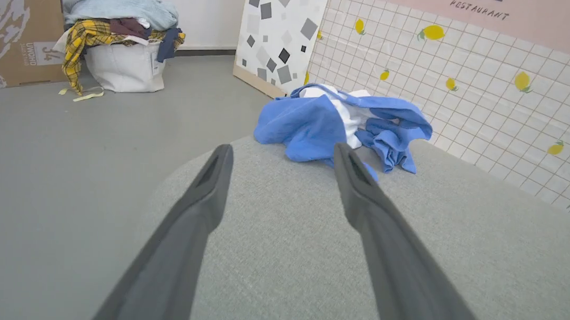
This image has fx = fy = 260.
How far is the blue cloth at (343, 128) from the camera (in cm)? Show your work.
True span ≈ 24.1 cm
Opposite edges: (260, 114), (410, 140)
Span in the image = √((410 - 260)² + (140 - 114)²) = 152 px
Distance = focal length × true span / span in the image = 260 × 24.1 / 152 = 41.2 cm
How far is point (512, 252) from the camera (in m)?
0.29
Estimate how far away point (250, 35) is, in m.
1.46
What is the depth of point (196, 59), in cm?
180.7
